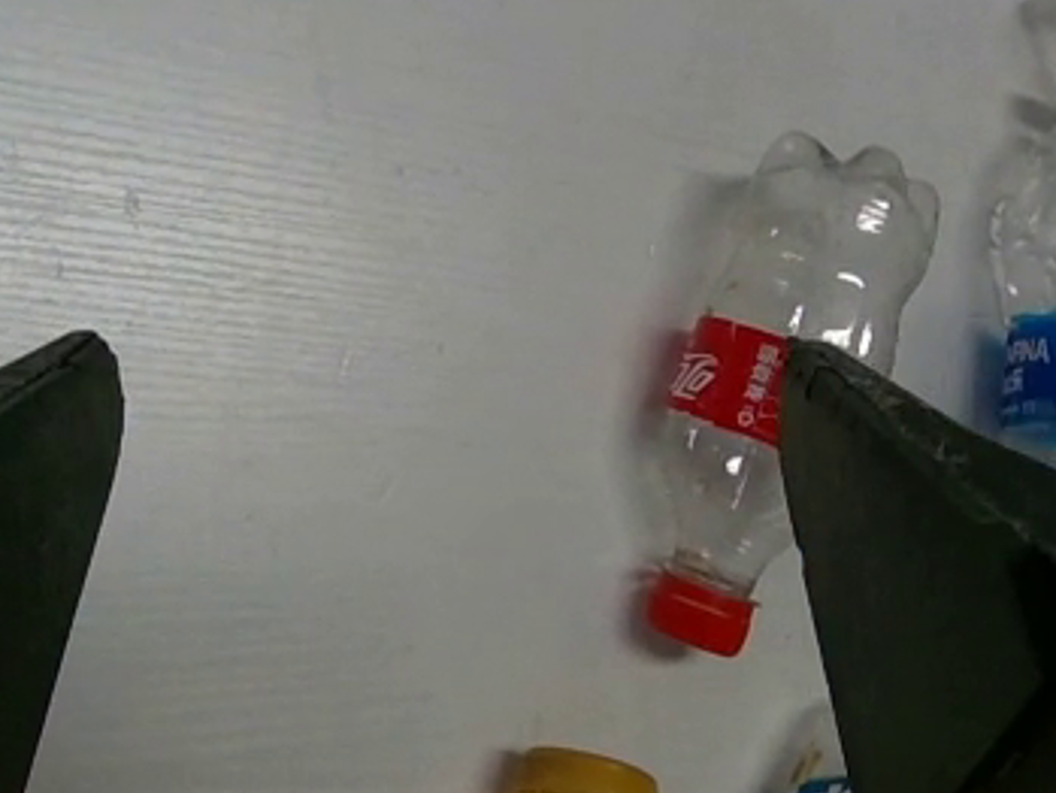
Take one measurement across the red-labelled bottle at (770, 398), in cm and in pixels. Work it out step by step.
Physical span ≈ 15.7 cm
Opposite edges: (678, 640), (866, 148)
Apparent span = √((866 - 678)² + (640 - 148)²) = 527 px
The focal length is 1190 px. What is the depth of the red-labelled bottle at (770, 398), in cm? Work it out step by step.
Depth = focal length · physical span / apparent span = 1190 · 15.7 / 527 = 35.5 cm
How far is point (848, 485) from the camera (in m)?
0.122
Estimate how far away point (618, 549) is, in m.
0.368
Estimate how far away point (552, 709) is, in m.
0.349
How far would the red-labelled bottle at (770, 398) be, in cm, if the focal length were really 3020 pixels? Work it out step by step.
Depth = focal length · physical span / apparent span = 3020 · 15.7 / 527 = 90.0 cm
